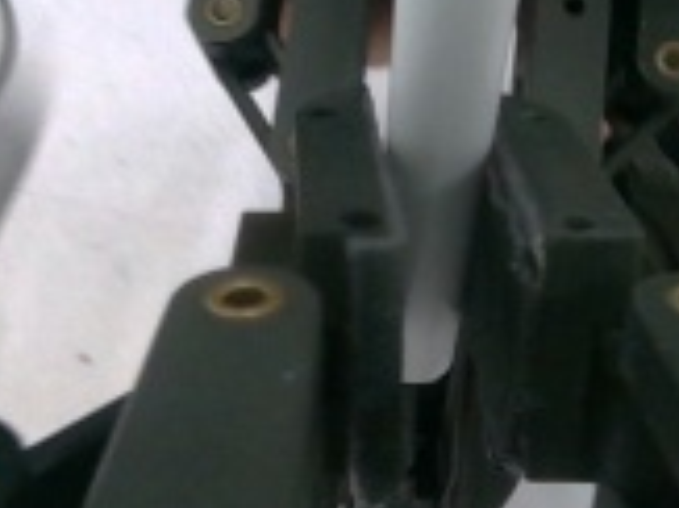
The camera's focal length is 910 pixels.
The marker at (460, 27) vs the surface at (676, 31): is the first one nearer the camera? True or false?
true
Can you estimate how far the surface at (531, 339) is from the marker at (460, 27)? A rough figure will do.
about 3cm
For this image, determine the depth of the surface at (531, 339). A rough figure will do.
about 8cm
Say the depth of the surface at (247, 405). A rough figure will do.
about 7cm
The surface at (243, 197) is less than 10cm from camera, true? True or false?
false
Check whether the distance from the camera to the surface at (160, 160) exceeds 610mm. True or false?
false
